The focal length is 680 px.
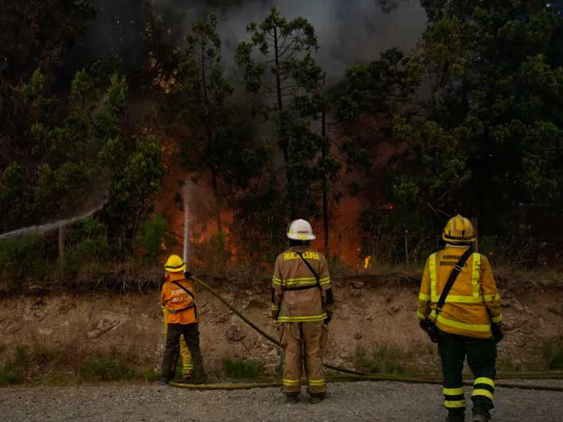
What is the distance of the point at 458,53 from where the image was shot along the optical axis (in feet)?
60.8

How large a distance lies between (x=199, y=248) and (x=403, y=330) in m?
4.67

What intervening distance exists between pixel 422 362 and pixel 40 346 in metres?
6.81

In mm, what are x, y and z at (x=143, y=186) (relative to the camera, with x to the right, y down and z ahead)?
(-3246, -578, 15978)

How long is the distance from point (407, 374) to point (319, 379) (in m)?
3.52

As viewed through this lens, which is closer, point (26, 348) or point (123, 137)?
point (26, 348)

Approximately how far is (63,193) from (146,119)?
17.6ft

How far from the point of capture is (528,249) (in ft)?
63.5

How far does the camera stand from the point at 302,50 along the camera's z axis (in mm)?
19246

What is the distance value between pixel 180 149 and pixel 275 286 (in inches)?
489

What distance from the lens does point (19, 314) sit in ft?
41.6

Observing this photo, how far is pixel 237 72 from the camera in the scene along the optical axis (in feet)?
66.1

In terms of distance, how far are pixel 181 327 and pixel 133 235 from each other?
20.7ft

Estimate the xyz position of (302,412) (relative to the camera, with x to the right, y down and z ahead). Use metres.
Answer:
(0.23, 2.29, 7.66)

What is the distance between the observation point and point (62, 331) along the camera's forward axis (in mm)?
12453

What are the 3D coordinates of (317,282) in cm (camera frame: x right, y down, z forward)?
(44, 87, 827)

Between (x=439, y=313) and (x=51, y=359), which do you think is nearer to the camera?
(x=439, y=313)

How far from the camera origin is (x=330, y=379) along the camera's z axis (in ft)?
32.6

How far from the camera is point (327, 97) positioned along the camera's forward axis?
65.6 ft

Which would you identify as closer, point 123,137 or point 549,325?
point 549,325

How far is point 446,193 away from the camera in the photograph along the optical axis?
1815cm

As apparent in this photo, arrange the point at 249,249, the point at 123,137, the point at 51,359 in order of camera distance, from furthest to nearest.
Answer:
the point at 123,137, the point at 249,249, the point at 51,359

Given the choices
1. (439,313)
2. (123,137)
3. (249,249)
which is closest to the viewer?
(439,313)
